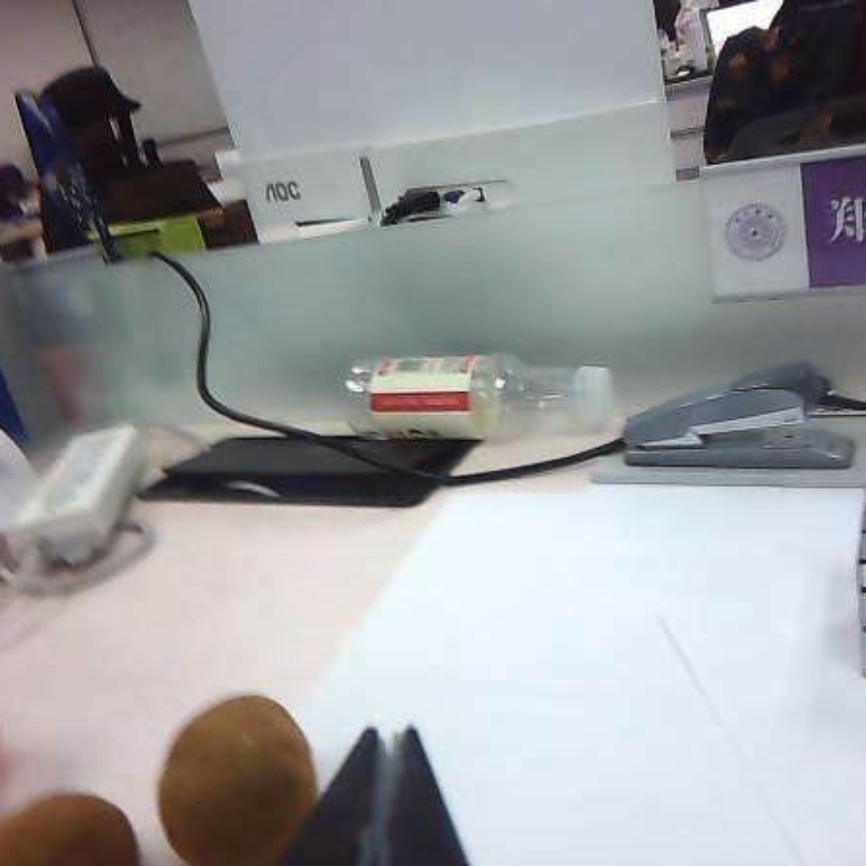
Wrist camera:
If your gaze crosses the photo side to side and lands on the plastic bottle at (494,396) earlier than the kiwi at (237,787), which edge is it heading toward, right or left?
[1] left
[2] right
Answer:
1
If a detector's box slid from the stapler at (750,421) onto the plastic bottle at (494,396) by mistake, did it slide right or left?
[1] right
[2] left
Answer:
2
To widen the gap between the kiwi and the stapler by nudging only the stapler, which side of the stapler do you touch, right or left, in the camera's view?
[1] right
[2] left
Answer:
2
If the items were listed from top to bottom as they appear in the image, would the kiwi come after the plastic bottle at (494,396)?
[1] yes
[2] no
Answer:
1
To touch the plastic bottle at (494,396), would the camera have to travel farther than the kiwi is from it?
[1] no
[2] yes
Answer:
2
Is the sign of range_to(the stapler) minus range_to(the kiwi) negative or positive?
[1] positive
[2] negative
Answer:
1
